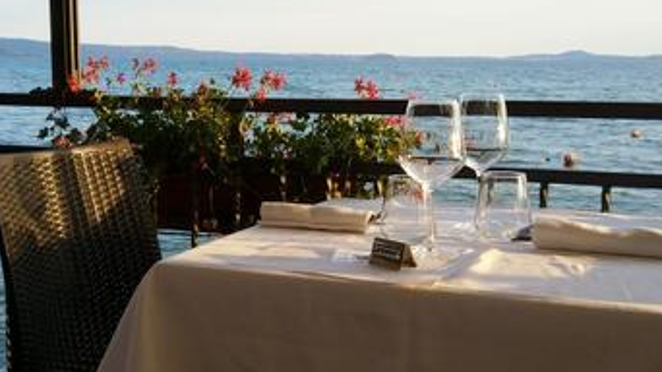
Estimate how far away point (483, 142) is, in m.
1.622
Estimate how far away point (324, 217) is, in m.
1.705
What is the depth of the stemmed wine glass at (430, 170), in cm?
156.2
